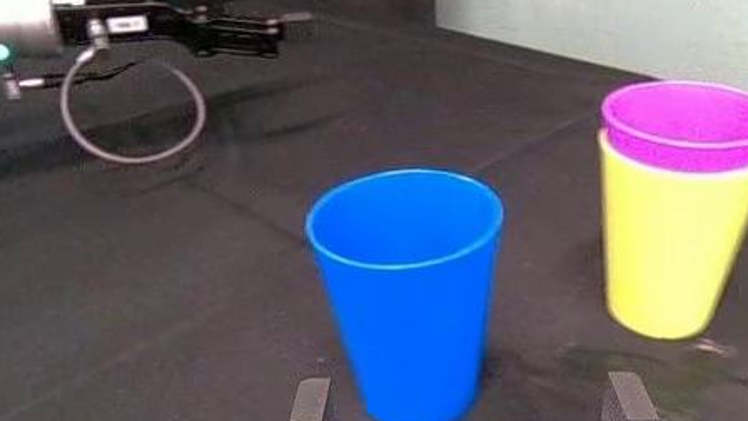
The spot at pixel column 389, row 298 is 70 millimetres above the work surface.
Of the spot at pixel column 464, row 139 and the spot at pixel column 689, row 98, the spot at pixel column 689, row 98 is higher.
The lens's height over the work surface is 191 millimetres.
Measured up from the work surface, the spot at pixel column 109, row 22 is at 100 millimetres.
